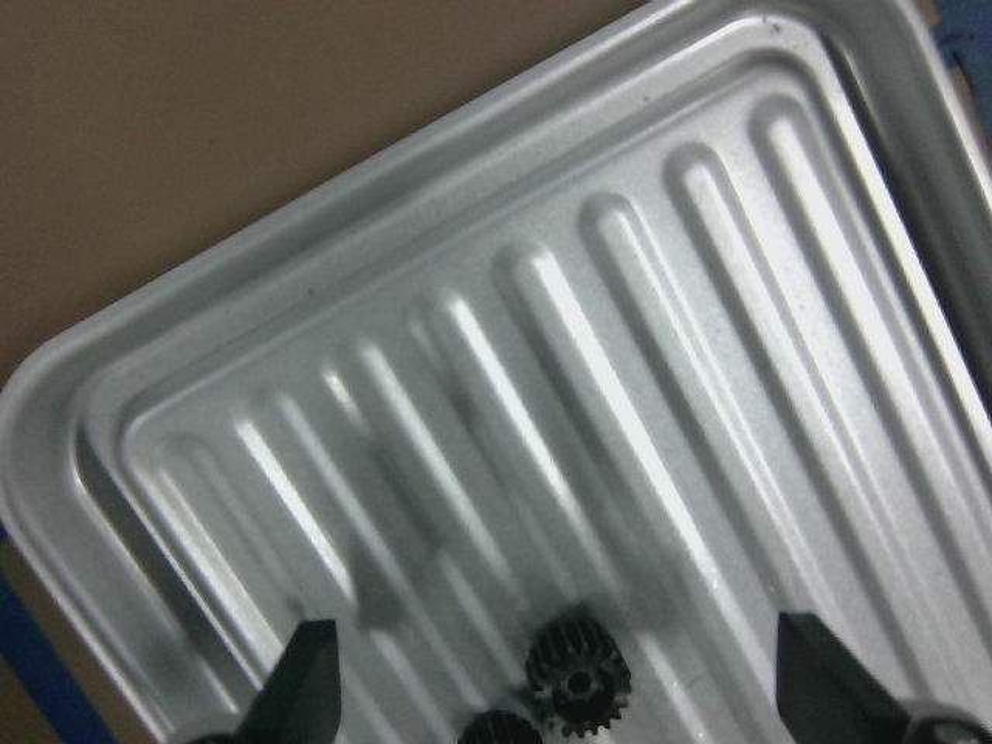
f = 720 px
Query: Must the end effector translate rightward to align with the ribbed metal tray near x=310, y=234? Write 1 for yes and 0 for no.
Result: 0
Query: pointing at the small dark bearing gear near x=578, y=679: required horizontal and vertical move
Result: 0.6 centimeters to the right, then 0.9 centimeters down
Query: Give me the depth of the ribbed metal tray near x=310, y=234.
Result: 14.3 centimeters
